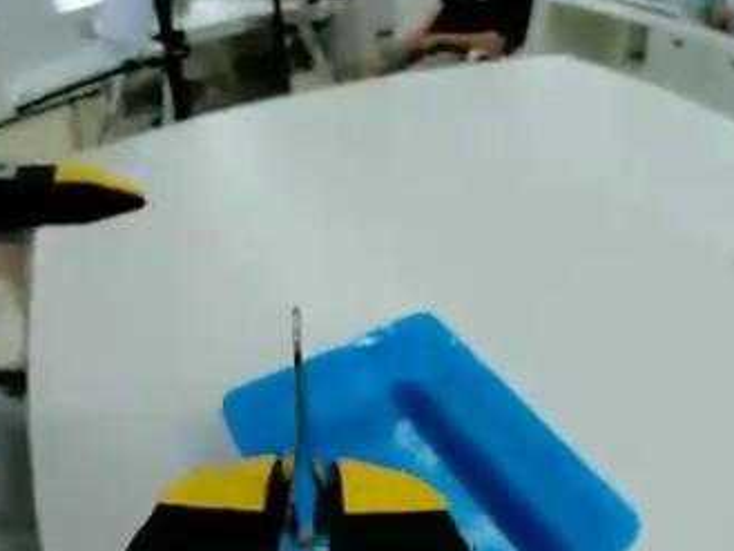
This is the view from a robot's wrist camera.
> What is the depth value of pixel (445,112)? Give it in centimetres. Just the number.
67.2
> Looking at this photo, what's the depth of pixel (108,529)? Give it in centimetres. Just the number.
19.8
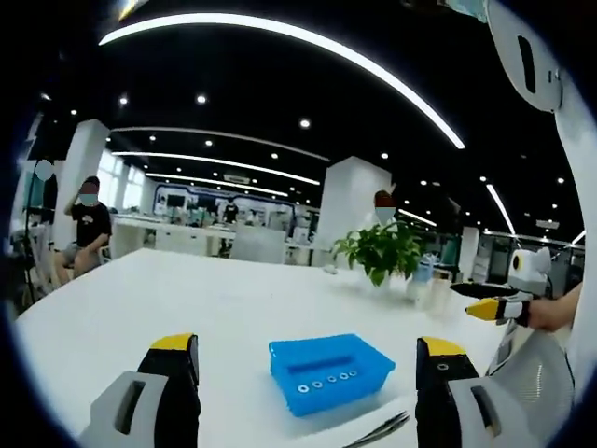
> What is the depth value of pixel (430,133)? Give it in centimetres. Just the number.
209.1
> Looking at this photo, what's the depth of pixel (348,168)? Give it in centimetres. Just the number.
326.9
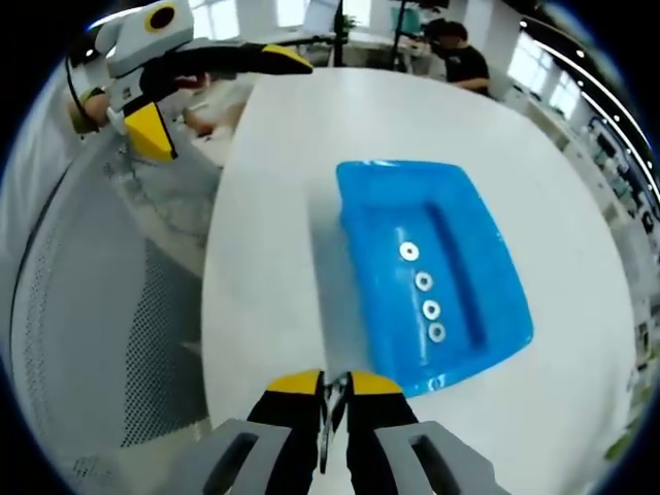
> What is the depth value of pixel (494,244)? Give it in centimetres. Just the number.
13.9
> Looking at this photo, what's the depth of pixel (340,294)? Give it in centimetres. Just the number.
17.2
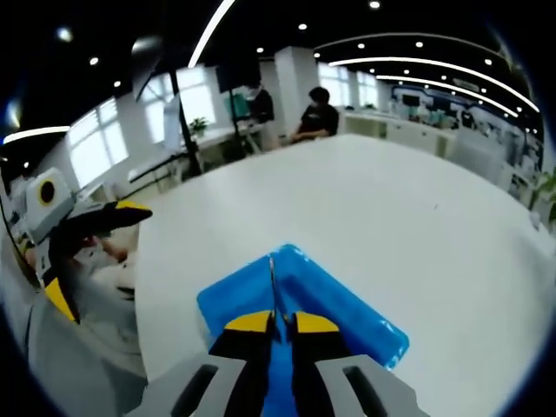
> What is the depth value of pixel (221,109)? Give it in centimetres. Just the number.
312.0
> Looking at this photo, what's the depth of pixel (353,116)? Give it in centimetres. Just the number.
262.2
